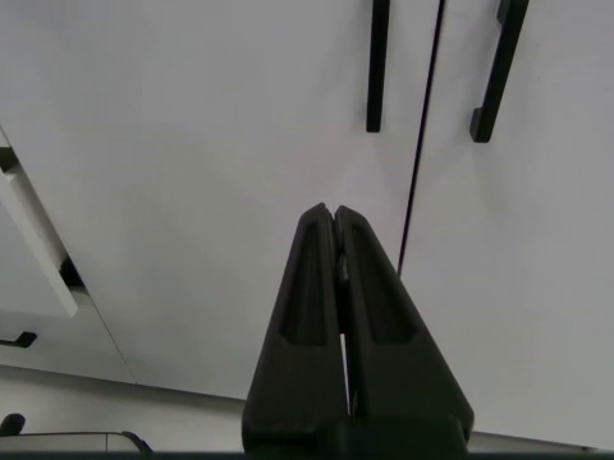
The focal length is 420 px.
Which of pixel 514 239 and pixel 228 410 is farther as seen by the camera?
pixel 228 410

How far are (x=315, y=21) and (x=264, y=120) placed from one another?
0.285 feet

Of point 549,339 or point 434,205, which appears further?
point 549,339

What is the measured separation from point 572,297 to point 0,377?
0.95 m

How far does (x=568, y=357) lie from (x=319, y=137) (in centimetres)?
37.3

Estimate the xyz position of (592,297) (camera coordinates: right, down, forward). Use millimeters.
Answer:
(275, 65, 404)

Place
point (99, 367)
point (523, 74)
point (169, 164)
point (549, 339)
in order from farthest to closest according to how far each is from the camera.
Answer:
point (99, 367), point (549, 339), point (169, 164), point (523, 74)

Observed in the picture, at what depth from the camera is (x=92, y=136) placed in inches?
14.81

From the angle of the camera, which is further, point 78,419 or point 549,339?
point 78,419

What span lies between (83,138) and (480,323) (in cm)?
43.6

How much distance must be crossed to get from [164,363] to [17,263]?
23.8cm

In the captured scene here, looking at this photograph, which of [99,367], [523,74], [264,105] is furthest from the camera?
[99,367]

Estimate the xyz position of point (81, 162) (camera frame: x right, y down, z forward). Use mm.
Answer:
(-216, -64, 398)

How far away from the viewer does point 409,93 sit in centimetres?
30.9

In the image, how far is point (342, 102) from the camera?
0.32 meters

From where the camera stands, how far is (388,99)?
12.34 inches

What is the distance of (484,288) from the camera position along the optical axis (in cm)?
41.8

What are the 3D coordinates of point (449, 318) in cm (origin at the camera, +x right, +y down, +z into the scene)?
(15.3, 9.6, 45.3)

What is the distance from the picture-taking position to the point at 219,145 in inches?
14.20

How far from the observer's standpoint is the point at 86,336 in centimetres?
60.0

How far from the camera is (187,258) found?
1.503ft

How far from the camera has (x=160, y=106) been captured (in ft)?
1.14

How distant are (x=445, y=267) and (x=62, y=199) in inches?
15.60
